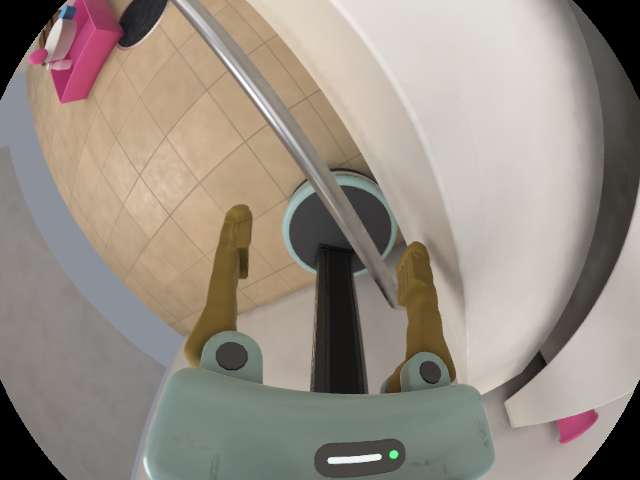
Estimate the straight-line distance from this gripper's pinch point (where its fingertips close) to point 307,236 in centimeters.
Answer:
61.2

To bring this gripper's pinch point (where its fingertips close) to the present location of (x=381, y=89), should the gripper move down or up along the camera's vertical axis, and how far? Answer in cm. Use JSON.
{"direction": "up", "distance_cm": 5.0}

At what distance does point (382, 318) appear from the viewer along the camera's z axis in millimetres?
723

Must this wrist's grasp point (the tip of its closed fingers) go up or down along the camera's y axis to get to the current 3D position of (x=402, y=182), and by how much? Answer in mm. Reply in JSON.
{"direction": "up", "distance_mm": 36}

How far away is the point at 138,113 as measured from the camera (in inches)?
24.61

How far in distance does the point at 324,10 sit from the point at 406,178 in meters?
0.087

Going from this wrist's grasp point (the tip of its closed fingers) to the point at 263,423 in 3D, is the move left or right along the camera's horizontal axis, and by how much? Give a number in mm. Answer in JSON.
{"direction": "left", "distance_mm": 17}

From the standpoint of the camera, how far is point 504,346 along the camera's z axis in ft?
0.427

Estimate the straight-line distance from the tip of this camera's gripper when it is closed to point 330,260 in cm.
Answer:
57.3

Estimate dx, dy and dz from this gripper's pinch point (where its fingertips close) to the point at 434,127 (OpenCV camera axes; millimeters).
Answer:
(27, -34, -86)

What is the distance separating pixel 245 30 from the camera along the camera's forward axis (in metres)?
0.489

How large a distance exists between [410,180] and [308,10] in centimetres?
9.2

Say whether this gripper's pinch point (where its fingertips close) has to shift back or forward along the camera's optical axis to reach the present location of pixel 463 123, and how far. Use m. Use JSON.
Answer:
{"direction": "back", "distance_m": 0.089}

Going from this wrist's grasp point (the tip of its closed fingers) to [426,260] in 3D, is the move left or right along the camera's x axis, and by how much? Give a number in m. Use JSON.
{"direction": "right", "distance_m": 0.061}

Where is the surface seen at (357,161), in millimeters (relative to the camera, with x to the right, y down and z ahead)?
(150, -313, 790)

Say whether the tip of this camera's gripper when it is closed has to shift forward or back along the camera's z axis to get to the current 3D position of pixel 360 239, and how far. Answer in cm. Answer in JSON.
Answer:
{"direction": "forward", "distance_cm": 7.4}

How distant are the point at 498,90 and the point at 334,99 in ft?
0.594

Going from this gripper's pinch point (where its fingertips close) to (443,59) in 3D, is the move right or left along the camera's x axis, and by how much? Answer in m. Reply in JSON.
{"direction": "right", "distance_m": 0.029}

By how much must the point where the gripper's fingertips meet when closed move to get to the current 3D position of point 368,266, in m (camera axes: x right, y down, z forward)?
(0.048, 0.029, 0.094)

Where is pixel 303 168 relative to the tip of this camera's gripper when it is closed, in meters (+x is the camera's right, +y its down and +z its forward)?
(-0.021, -0.063, 0.039)
